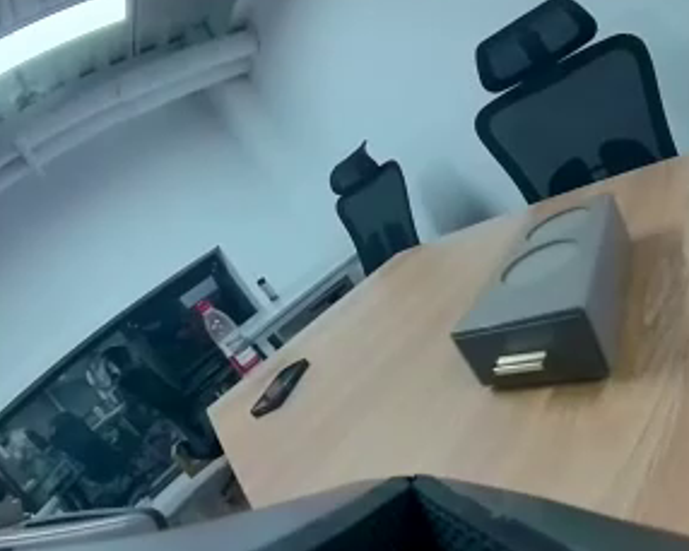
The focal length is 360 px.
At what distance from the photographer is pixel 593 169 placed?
84.0 centimetres

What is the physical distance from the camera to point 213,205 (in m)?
2.942

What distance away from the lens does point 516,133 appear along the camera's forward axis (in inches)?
37.61

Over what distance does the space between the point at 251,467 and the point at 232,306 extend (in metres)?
2.649

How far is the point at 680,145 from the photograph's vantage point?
93.6 cm

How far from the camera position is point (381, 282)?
99.5 cm

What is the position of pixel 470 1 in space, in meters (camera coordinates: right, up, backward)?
(0.478, 1.162, -1.278)

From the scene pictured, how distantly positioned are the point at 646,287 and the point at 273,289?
2.918m

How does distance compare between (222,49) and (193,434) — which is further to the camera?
(222,49)

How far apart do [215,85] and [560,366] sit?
10.730 ft

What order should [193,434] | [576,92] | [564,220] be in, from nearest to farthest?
[564,220] < [576,92] < [193,434]

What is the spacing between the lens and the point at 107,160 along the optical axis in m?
2.666

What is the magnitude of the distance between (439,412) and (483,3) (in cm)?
162.6

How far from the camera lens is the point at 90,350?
2565 mm

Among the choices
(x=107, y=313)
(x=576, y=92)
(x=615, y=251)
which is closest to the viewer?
(x=615, y=251)

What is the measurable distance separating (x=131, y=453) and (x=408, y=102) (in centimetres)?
317.3

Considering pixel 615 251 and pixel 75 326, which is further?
pixel 75 326

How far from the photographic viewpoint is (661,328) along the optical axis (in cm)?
21.2

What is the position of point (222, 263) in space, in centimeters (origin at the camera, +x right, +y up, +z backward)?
(-99.2, 10.3, -298.3)

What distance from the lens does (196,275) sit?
290.1 centimetres

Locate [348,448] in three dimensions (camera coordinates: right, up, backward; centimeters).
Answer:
(0.0, -18.3, -36.2)

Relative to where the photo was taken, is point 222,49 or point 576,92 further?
point 222,49

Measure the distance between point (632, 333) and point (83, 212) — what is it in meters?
3.284
